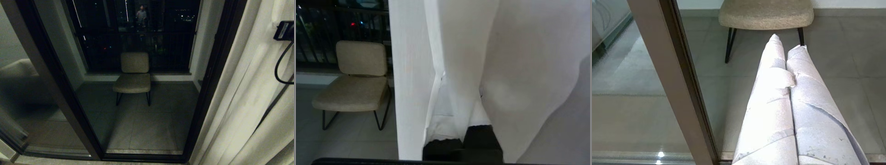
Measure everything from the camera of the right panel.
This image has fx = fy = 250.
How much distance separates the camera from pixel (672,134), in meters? Around 1.080m
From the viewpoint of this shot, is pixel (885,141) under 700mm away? No
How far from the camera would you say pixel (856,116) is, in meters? Around 1.436m
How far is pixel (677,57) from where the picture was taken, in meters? Around 0.742m
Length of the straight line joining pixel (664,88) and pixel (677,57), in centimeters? Around 15.2cm
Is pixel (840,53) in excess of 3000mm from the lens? No
